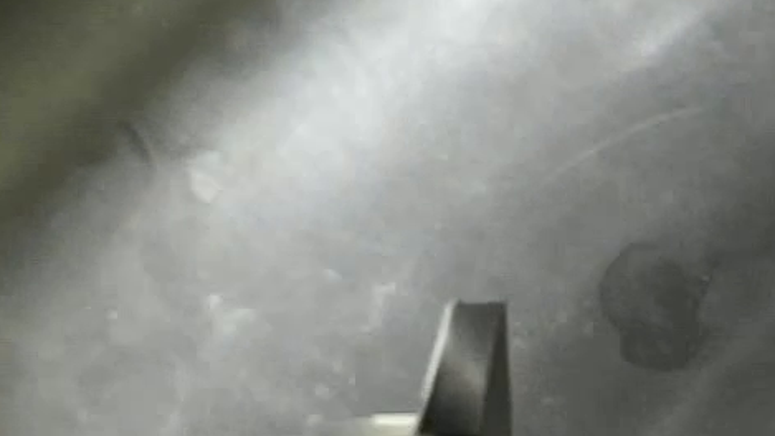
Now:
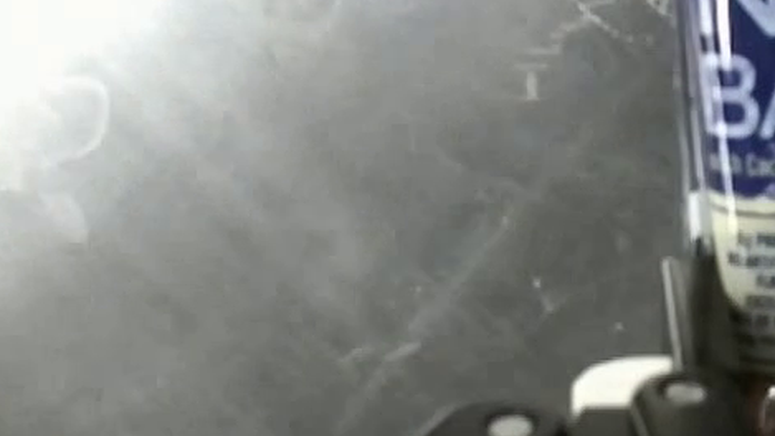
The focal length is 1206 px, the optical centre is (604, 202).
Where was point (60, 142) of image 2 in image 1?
out of view
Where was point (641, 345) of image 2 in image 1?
out of view
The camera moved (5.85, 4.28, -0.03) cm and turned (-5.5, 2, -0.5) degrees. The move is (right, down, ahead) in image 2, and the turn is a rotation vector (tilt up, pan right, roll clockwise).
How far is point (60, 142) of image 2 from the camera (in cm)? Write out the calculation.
Same point in image 1: out of view, so can't triangulate
Depth by eye ≈ 23.6 cm
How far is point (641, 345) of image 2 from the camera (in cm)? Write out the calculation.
Same point in image 1: out of view, so can't triangulate
Depth by eye ≈ 24.6 cm
